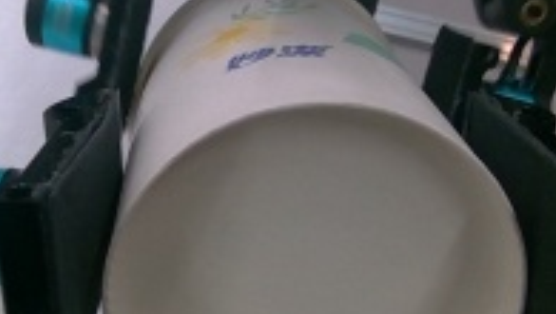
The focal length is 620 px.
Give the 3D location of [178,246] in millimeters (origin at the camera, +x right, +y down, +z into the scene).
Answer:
(-13, 12, 82)

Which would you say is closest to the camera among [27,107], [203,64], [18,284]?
[18,284]

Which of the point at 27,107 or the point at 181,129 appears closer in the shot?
the point at 181,129

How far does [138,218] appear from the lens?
0.080m

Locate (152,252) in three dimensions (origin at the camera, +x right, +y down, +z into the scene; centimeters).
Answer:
(-1.7, 1.3, 8.1)

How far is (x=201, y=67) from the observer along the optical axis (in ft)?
0.315

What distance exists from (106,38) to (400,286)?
0.084 m

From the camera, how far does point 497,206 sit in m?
0.083

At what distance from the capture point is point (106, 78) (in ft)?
0.446

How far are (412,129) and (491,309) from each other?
0.091ft

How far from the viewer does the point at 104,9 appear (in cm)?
13.1

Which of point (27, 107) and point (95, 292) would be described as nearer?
point (95, 292)

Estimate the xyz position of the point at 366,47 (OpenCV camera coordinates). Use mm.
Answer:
(14, -18, 99)

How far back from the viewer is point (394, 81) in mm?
89

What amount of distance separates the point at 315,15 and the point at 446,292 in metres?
0.052

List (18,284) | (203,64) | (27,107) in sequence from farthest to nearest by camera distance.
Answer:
1. (27,107)
2. (203,64)
3. (18,284)

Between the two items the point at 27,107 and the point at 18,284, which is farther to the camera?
the point at 27,107

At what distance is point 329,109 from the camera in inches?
3.02

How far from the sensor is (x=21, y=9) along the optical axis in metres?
0.264

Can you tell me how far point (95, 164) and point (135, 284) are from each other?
18 millimetres

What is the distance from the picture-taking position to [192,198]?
0.262 ft

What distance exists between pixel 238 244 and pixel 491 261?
0.034 metres

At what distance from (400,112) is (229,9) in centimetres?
5.7
